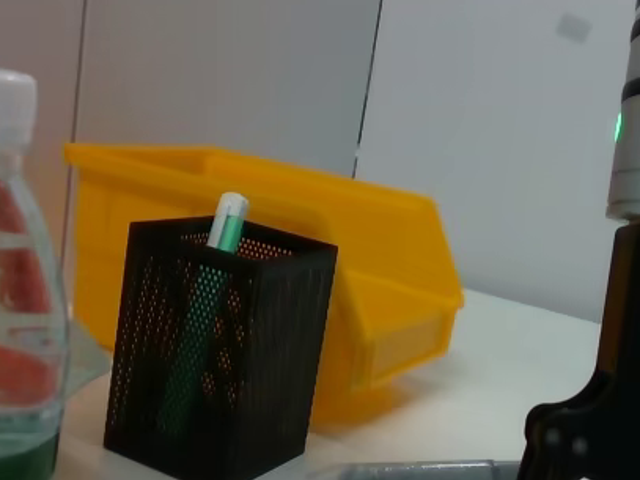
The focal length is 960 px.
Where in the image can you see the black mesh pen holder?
(217, 353)

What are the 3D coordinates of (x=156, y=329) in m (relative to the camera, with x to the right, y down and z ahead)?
(-0.072, 0.040, 0.425)

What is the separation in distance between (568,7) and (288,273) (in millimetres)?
587

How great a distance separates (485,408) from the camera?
600mm

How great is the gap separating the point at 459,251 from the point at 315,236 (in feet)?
1.680

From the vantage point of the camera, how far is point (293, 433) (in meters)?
0.475

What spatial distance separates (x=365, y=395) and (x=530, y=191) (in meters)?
0.424

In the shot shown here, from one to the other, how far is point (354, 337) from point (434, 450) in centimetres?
8.0

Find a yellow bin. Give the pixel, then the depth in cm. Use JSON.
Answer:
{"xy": [360, 251], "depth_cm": 63.2}

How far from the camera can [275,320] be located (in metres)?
0.433

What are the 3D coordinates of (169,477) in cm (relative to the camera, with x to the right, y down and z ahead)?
(-6.8, 10.8, 43.6)

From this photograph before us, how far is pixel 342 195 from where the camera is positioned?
63.5cm

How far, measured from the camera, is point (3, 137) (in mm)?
248

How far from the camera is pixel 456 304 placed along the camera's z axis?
2.002ft

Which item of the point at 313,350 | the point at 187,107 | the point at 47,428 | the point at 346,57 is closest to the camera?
the point at 47,428

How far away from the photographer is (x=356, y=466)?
0.447 meters

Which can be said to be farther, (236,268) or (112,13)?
(112,13)

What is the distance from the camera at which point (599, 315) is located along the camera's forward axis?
927mm

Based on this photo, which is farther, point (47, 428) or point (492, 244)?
point (492, 244)
